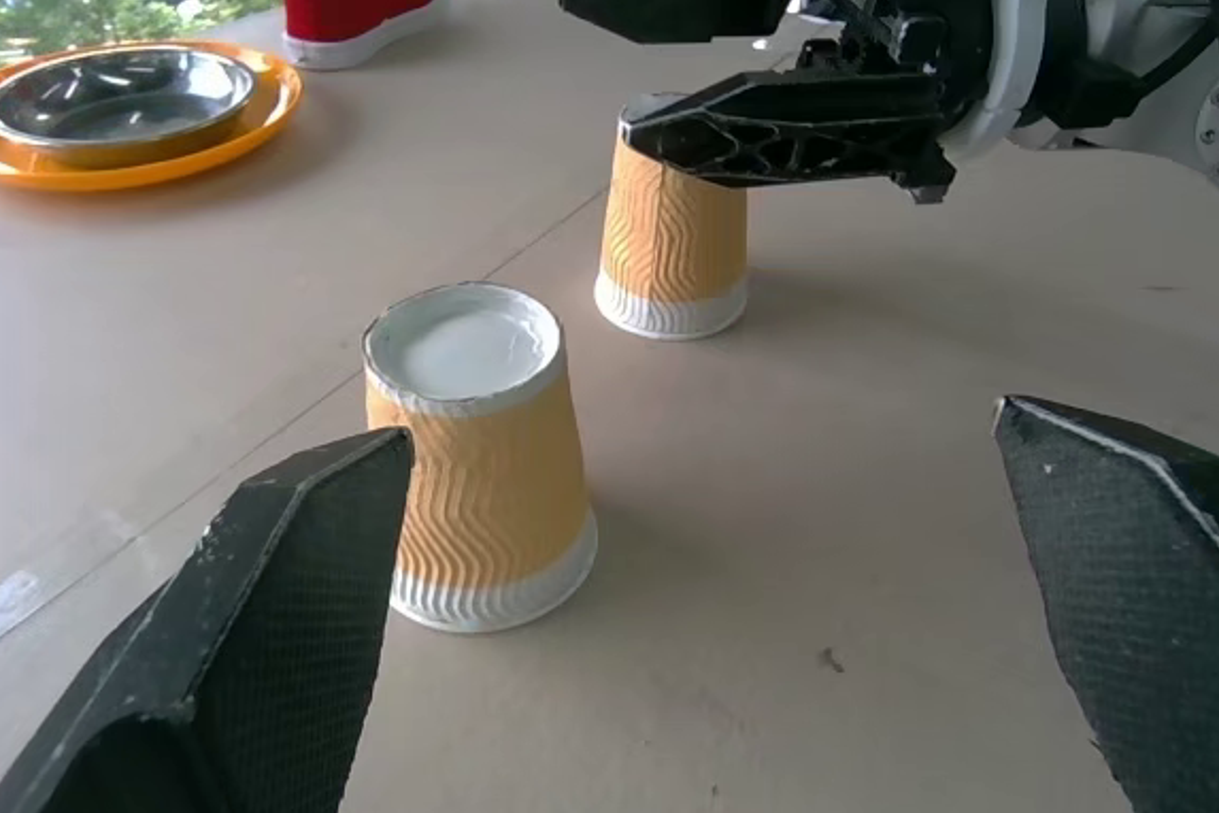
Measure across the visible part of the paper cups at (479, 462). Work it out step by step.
Real size ≈ 10.1 cm
Edge pixels: (456, 284), (502, 627)
Apparent size = √((502 − 456)² + (627 − 284)²) = 346 px
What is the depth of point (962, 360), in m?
0.358
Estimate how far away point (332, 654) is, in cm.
7.4
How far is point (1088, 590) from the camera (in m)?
0.078
